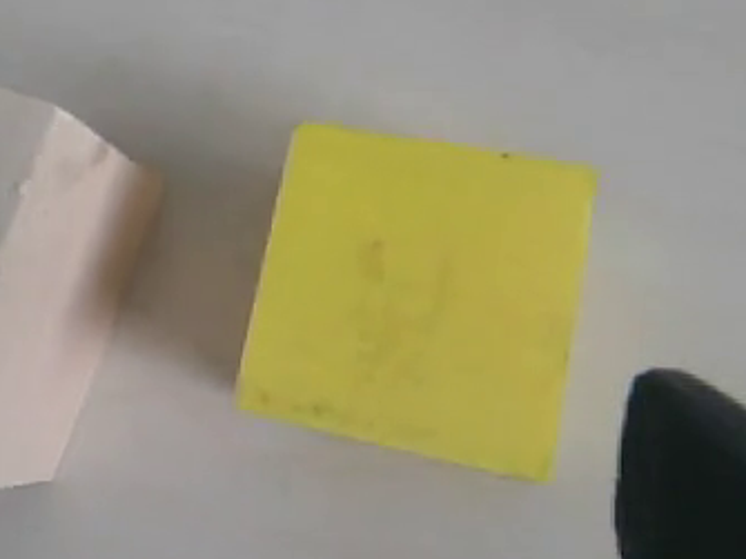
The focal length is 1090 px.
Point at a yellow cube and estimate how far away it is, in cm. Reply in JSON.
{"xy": [421, 275], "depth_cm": 21.1}
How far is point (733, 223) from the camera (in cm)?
25.8
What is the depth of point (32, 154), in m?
0.21
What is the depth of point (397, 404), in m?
0.21
